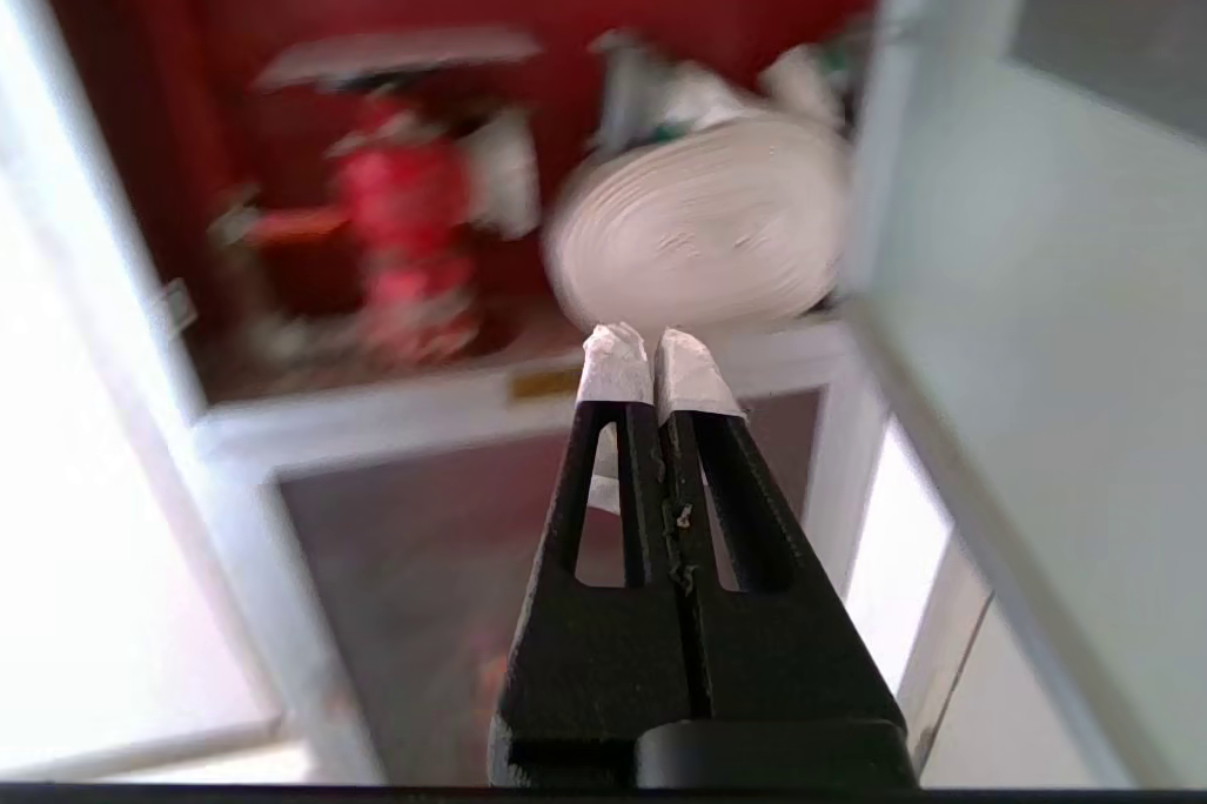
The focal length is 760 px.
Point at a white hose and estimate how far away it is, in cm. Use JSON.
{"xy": [693, 241], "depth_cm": 70.8}
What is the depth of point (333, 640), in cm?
85.0
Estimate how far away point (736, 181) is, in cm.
68.5
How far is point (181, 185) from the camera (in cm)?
63.3
